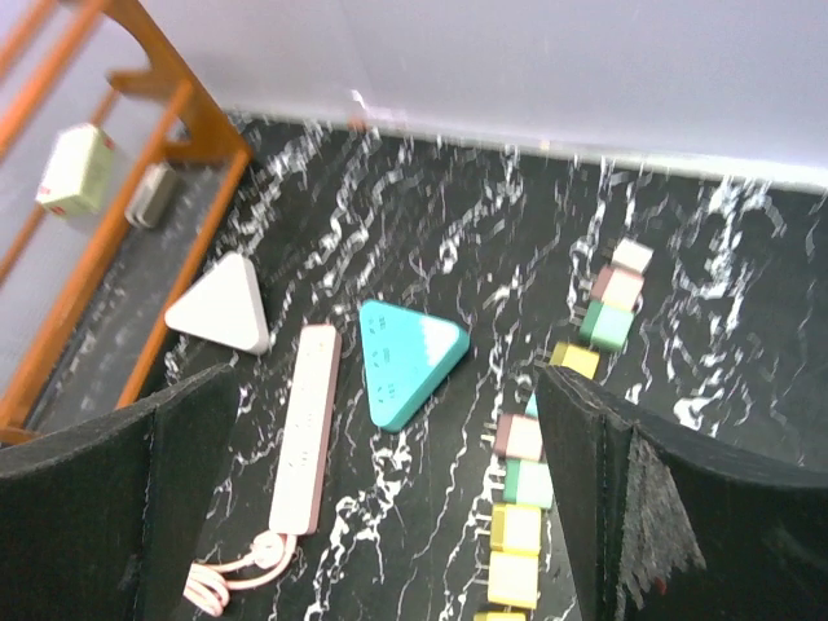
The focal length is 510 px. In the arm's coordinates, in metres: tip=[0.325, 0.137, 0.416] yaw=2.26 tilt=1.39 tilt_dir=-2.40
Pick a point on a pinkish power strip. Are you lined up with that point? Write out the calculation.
Pinkish power strip: at (298, 490)
Spot straight below the gripper: (512, 521)
Gap right in the picture ≈ -0.217 m
Gap up in the picture ≈ 0.039 m
Picture right, in the arm's axes = (cos(yaw), sin(yaw)) = (cos(2.26), sin(2.26)) = (-0.636, 0.772)
Picture up, in the arm's axes = (-sin(yaw), cos(yaw)) = (-0.772, -0.636)
Move = gap right * picture right + gap up * picture up = -0.217 * (-0.636, 0.772) + 0.039 * (-0.772, -0.636) = (0.108, -0.192) m
Goal = tip + move = (0.325, 0.137) + (0.108, -0.192) = (0.433, -0.055) m
Length of the move = sqrt(0.108^2 + (-0.192)^2) = 0.220 m
Lined up (within 0.02 m)? 0.220 >= 0.02, so no
